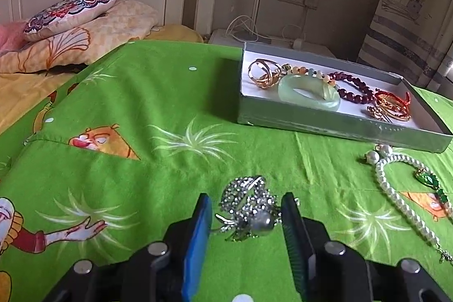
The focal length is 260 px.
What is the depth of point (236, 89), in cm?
30.5
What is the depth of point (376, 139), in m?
0.259
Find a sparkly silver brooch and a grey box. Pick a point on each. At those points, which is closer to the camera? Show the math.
Sparkly silver brooch: at (251, 206), depth ≈ 11.4 cm
Grey box: at (260, 107), depth ≈ 23.8 cm
Compare the depths: 11.4 < 23.8
Closer to the camera: sparkly silver brooch
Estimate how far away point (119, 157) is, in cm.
18.9
